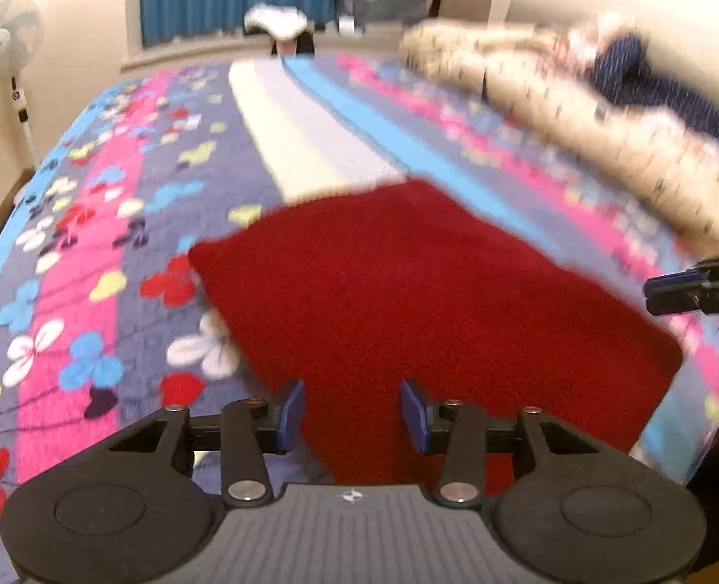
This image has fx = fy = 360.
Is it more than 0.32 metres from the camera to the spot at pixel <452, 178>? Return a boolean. True
